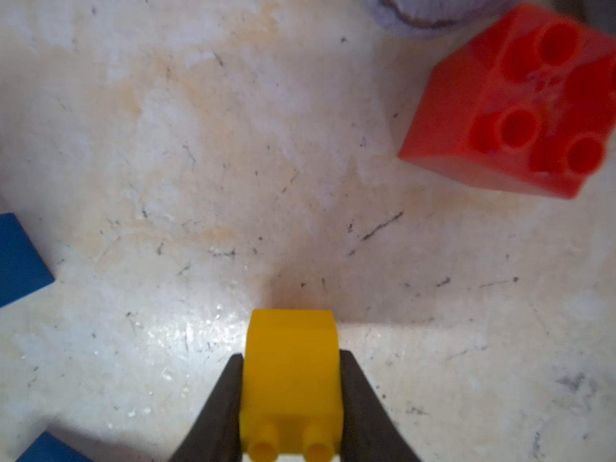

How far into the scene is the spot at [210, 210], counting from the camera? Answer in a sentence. The camera's distance to the spot at [210, 210] comes out to 103 millimeters.
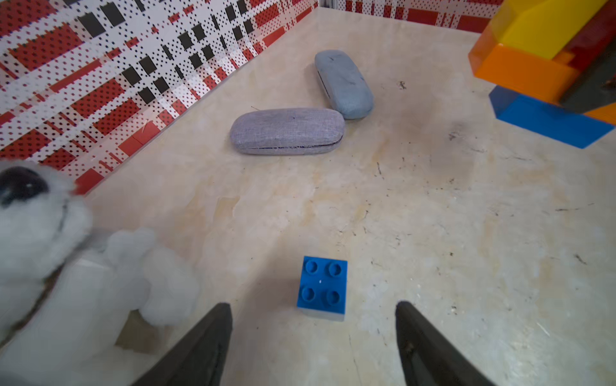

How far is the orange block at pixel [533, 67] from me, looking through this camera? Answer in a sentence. The distance between the lens and the orange block at pixel [533, 67] is 128 millimeters.
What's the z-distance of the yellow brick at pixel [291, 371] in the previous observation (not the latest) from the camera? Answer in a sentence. The estimated depth of the yellow brick at pixel [291, 371] in the previous observation (not the latest) from the camera is 82 millimeters.
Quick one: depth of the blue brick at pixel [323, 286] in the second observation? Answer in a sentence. From the lens, the blue brick at pixel [323, 286] in the second observation is about 144 millimeters away.
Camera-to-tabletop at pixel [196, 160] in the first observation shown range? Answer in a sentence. The estimated depth of the tabletop at pixel [196, 160] in the first observation shown from the camera is 99 millimeters.
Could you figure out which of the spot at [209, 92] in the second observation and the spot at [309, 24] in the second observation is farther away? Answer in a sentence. As for the spot at [209, 92] in the second observation and the spot at [309, 24] in the second observation, the farther away is the spot at [309, 24] in the second observation.
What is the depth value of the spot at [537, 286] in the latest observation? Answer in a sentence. The photo places the spot at [537, 286] in the latest observation at a depth of 195 millimeters.
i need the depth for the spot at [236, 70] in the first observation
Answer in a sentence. The depth at the spot at [236, 70] in the first observation is 93 millimeters.
